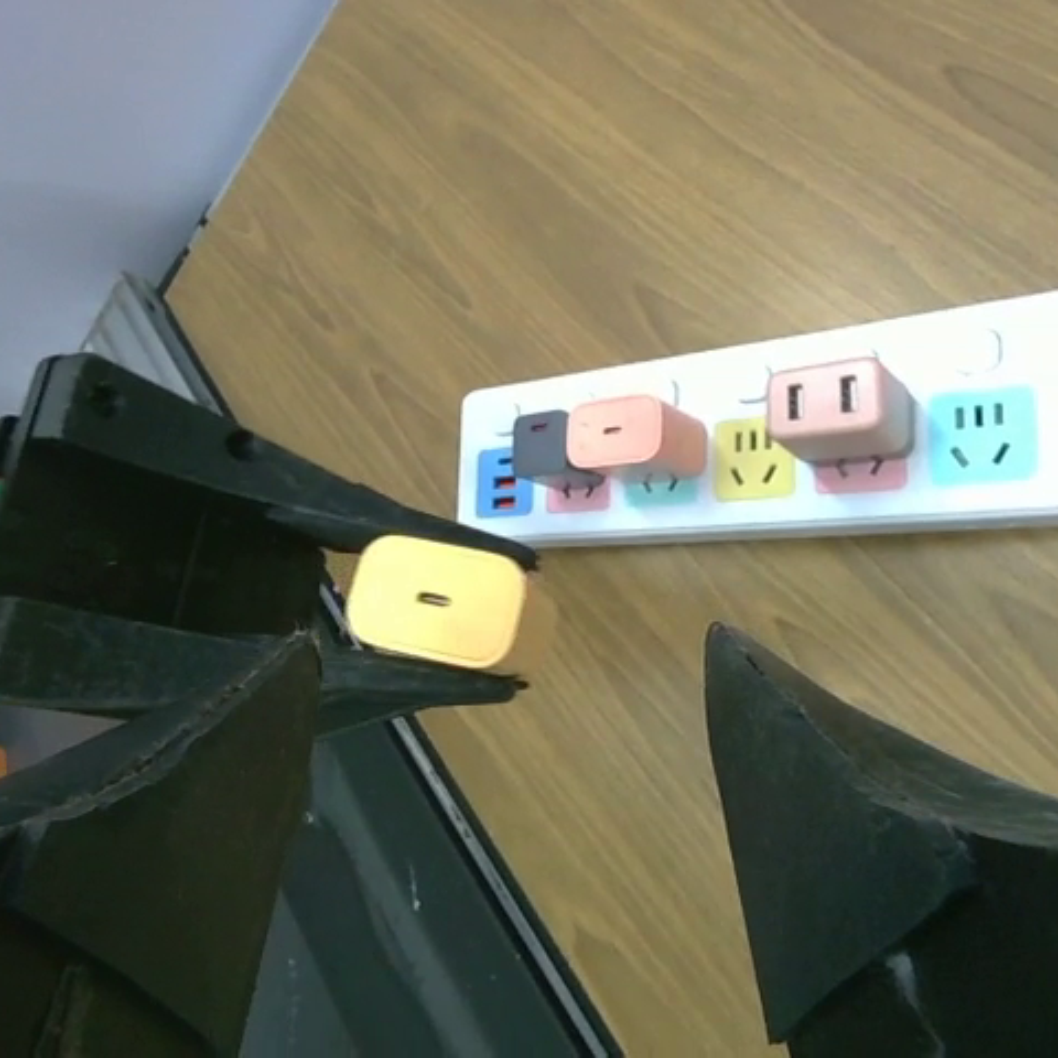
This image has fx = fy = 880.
Along its longest axis, how long is the plug at column 847, row 408 in m? Digits only.
Answer:
0.051
What is the distance between the plug at column 847, row 408 and the white power strip at column 1052, row 397, measured point to point in m? Digits only.
Answer:
0.072
